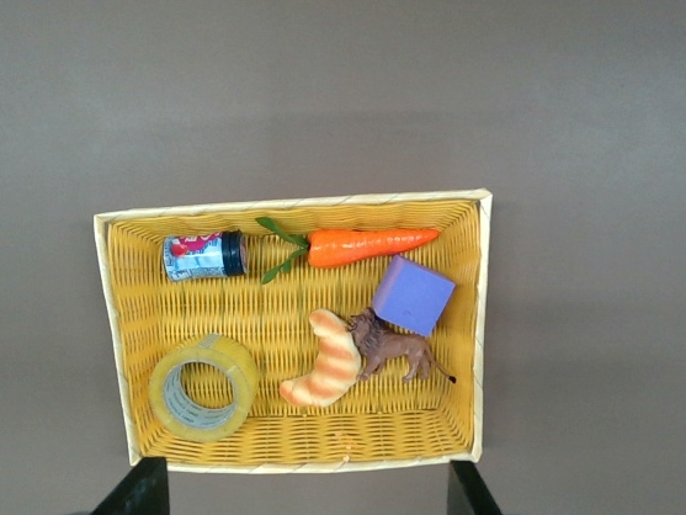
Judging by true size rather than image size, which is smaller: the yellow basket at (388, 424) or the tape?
tape
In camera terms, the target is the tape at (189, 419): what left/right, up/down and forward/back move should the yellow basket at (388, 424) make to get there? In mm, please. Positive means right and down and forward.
[-225, -11, -22]
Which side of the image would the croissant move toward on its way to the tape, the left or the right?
left
